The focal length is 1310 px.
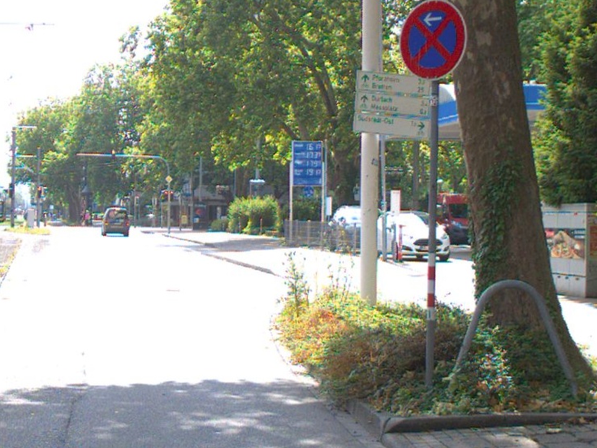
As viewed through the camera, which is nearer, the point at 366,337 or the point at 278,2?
the point at 366,337

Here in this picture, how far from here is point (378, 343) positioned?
1147 centimetres

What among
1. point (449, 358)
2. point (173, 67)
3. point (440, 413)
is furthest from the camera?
point (173, 67)

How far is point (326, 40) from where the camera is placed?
69343mm

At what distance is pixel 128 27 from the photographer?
72280 millimetres

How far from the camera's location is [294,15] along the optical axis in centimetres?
6888

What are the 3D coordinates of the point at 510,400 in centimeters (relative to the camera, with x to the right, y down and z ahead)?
(154, 124, 997)

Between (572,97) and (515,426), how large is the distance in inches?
595

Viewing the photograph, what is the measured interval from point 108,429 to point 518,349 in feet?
11.2

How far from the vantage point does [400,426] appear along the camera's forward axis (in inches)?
378

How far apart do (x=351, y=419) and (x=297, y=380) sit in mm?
2196

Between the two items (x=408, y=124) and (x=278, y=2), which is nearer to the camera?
(x=408, y=124)

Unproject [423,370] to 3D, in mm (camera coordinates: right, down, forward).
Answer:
(978, 1103, 10579)

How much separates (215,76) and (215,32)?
4688 mm

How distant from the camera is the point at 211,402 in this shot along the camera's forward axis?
10.8m

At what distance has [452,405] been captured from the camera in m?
9.79

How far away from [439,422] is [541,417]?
719 millimetres

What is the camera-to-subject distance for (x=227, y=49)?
67307 mm

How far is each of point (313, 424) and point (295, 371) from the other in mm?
3239

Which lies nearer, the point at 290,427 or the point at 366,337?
the point at 290,427

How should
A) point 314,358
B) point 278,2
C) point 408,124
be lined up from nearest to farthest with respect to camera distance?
point 314,358 < point 408,124 < point 278,2

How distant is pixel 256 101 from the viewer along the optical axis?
72066 millimetres

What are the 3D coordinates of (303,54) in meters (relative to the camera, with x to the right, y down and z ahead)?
(0.21, -8.88, 72.68)
